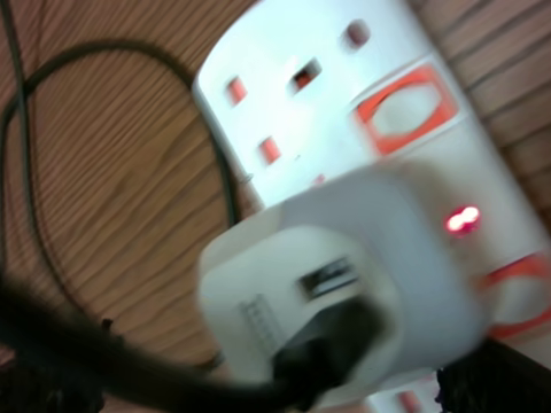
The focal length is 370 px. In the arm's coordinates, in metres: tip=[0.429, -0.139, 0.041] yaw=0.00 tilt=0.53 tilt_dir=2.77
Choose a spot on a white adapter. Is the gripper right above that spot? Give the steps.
White adapter: at (342, 275)
Spot straight below the gripper: (280, 341)
Offset right in the picture: about 0.018 m
Offset up in the picture: about 0.026 m
Picture right, in the arm's axes = (cos(yaw), sin(yaw)) = (cos(0.00), sin(0.00)) = (1.000, 0.000)
Picture up, in the arm's axes = (-sin(yaw), cos(yaw)) = (0.000, 1.000)
Move = offset right * picture right + offset up * picture up = 0.018 * (1.000, 0.000) + 0.026 * (0.000, 1.000) = (0.018, 0.026) m
Target = tip + move = (0.429, -0.139) + (0.018, 0.026) = (0.447, -0.113) m
Distance to move = sqrt(0.018^2 + 0.026^2) = 0.032 m
Lined up (within 0.02 m)? 0.032 >= 0.02, so no
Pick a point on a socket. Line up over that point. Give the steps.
Socket: at (308, 69)
Spot straight below the gripper: (280, 341)
Offset right in the picture: about -0.007 m (as if seen from straight overhead; perspective puts the point's pixel right of the landing spot)
Offset up in the picture: about 0.069 m
Picture right, in the arm's axes = (cos(yaw), sin(yaw)) = (cos(0.00), sin(0.00)) = (1.000, 0.000)
Picture up, in the arm's axes = (-sin(yaw), cos(yaw)) = (0.000, 1.000)
Move = offset right * picture right + offset up * picture up = -0.007 * (1.000, 0.000) + 0.069 * (0.000, 1.000) = (-0.007, 0.069) m
Target = tip + move = (0.429, -0.139) + (-0.007, 0.069) = (0.422, -0.070) m
Distance to move = sqrt((-0.007)^2 + 0.069^2) = 0.069 m
Already lined up (within 0.02 m)? 0.069 >= 0.02, so no
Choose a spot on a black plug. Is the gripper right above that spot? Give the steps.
Black plug: at (325, 337)
Spot straight below the gripper: (280, 341)
Offset right in the picture: about 0.021 m
Offset up in the picture: about 0.022 m
Picture right, in the arm's axes = (cos(yaw), sin(yaw)) = (cos(0.00), sin(0.00)) = (1.000, 0.000)
Picture up, in the arm's axes = (-sin(yaw), cos(yaw)) = (0.000, 1.000)
Move = offset right * picture right + offset up * picture up = 0.021 * (1.000, 0.000) + 0.022 * (0.000, 1.000) = (0.021, 0.022) m
Target = tip + move = (0.429, -0.139) + (0.021, 0.022) = (0.450, -0.117) m
Distance to move = sqrt(0.021^2 + 0.022^2) = 0.030 m
Lined up (within 0.02 m)? 0.030 >= 0.02, so no
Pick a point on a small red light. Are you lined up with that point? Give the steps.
Small red light: at (463, 216)
Spot straight below the gripper: (280, 341)
Offset right in the picture: about 0.037 m
Offset up in the picture: about 0.032 m
Picture right, in the arm's axes = (cos(yaw), sin(yaw)) = (cos(0.00), sin(0.00)) = (1.000, 0.000)
Picture up, in the arm's axes = (-sin(yaw), cos(yaw)) = (0.000, 1.000)
Move = offset right * picture right + offset up * picture up = 0.037 * (1.000, 0.000) + 0.032 * (0.000, 1.000) = (0.037, 0.032) m
Target = tip + move = (0.429, -0.139) + (0.037, 0.032) = (0.466, -0.107) m
Distance to move = sqrt(0.037^2 + 0.032^2) = 0.049 m
Lined up (within 0.02 m)? 0.049 >= 0.02, so no
